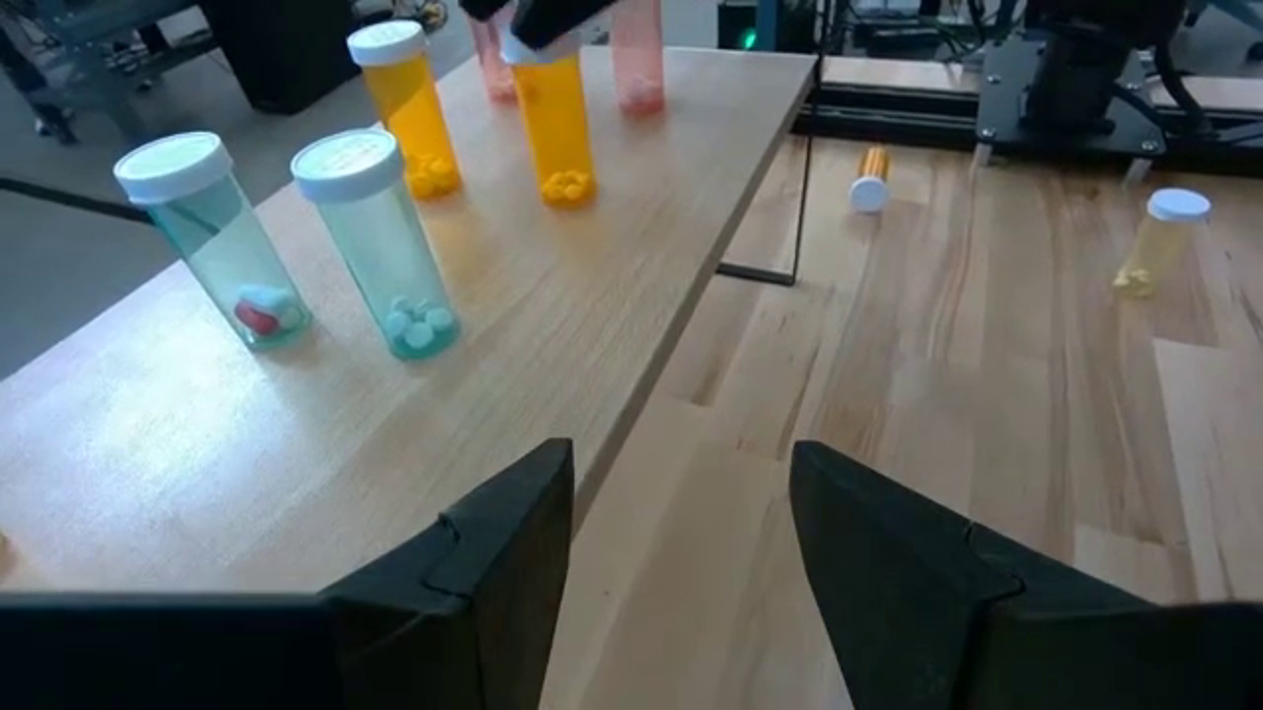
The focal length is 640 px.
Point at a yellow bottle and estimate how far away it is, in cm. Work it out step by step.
Location: (1177, 215)
Edges: (1140, 296), (1187, 189)
Apparent size = √((1187 − 1140)² + (296 − 189)²) = 117 px
Actual size ≈ 6.4 cm
Distance = focal length × actual size ÷ apparent size = 640 × 6.4 ÷ 117 = 35.0 cm
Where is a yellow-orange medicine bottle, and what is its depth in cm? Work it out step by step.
Location: (387, 46)
Edges: (382, 120), (439, 98)
Apparent size = √((439 − 382)² + (120 − 98)²) = 61 px
Actual size ≈ 2.3 cm
Distance = focal length × actual size ÷ apparent size = 640 × 2.3 ÷ 61 = 24.1 cm
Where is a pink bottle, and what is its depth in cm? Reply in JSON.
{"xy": [646, 101], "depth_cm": 29.6}
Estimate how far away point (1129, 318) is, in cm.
37.4
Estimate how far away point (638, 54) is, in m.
0.286
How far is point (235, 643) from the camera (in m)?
0.034
